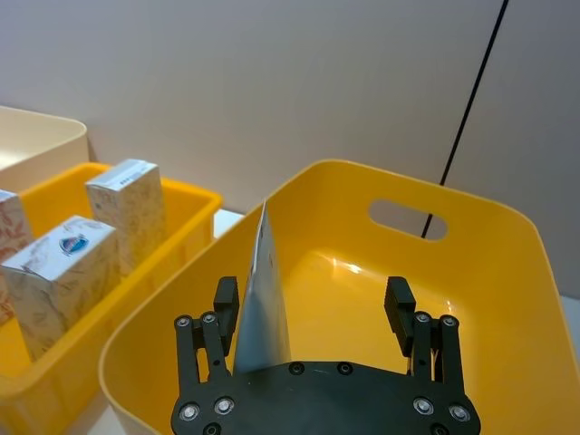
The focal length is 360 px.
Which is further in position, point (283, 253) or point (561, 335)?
point (283, 253)

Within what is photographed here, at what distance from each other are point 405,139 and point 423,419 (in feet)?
1.03

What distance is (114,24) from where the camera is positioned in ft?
1.32

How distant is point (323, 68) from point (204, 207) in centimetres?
18.5

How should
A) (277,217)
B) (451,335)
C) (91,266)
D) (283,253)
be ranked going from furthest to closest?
(283,253) → (277,217) → (91,266) → (451,335)

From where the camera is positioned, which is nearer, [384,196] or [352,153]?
[384,196]

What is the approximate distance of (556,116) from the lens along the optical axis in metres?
0.32

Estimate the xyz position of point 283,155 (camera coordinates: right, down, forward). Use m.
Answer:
(-0.010, -0.074, 0.424)

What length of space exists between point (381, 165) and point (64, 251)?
1.012ft

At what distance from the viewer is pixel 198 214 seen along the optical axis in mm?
337

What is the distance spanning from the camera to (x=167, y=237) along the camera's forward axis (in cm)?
38.6

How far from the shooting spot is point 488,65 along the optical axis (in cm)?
31.9

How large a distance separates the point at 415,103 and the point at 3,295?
1.320 ft

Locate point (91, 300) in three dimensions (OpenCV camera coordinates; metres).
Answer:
(-0.141, 0.058, 0.248)

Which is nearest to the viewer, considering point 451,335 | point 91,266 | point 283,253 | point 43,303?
point 451,335

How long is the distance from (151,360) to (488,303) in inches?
11.09

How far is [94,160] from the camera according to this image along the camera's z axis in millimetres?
511

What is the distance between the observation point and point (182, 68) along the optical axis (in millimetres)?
406

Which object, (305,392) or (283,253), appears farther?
(283,253)

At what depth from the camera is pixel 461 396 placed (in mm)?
114

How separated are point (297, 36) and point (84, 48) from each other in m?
0.27

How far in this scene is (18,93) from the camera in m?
0.50

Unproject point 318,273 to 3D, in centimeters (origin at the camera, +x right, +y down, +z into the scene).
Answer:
(3.0, 6.1, 39.1)
